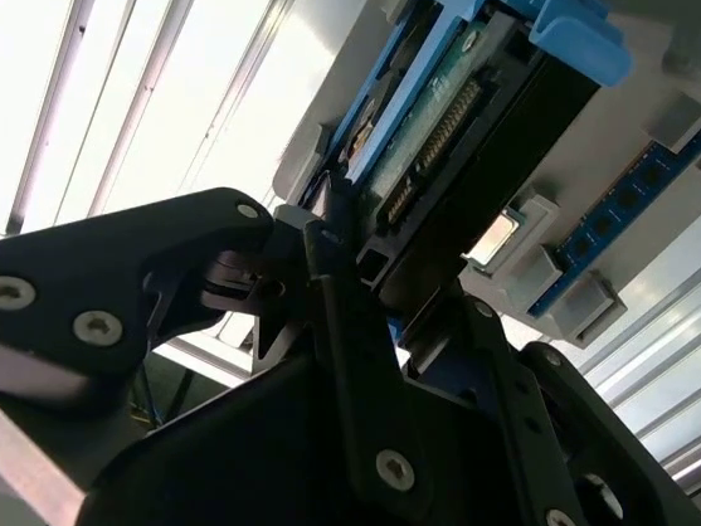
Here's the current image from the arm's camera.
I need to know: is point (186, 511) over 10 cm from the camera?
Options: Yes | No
No
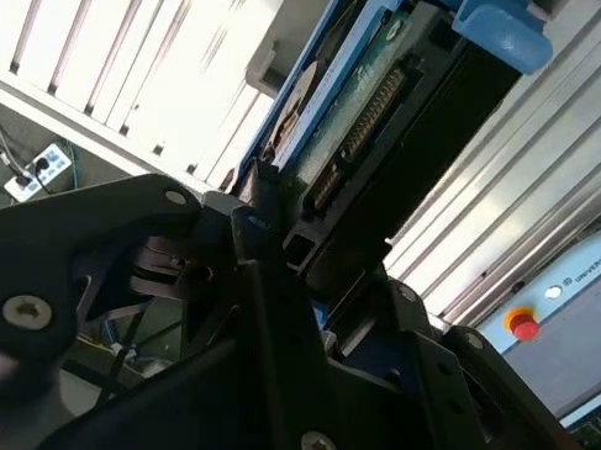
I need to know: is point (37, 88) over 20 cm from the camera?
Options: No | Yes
Yes
